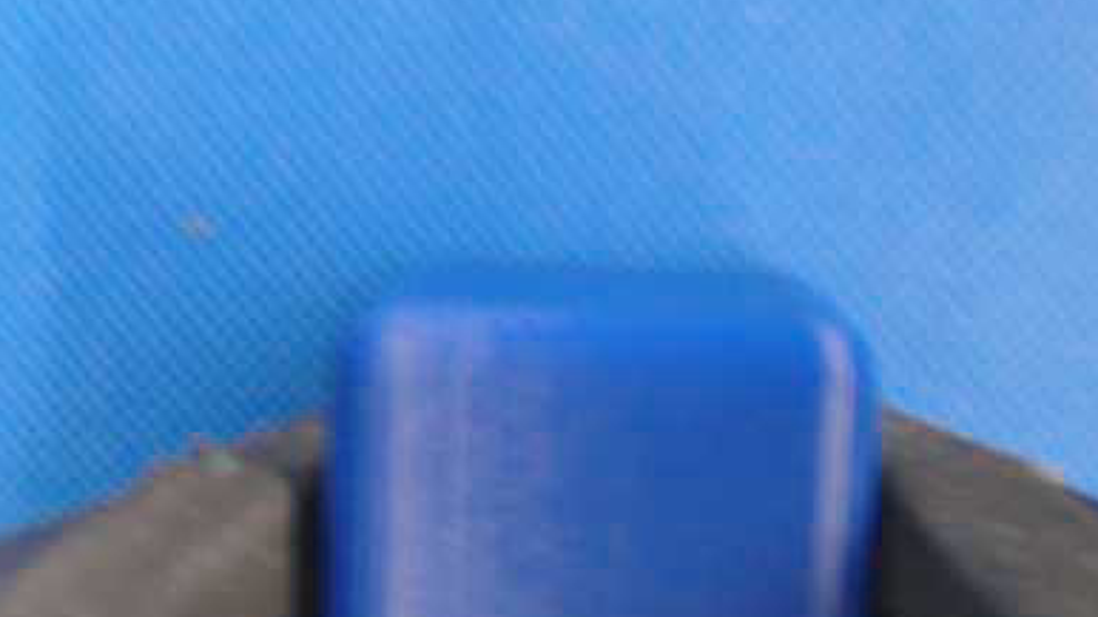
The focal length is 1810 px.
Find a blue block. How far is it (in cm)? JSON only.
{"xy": [595, 561], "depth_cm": 12.7}
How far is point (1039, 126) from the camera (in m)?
0.158
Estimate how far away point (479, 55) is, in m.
0.156
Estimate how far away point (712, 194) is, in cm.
15.9
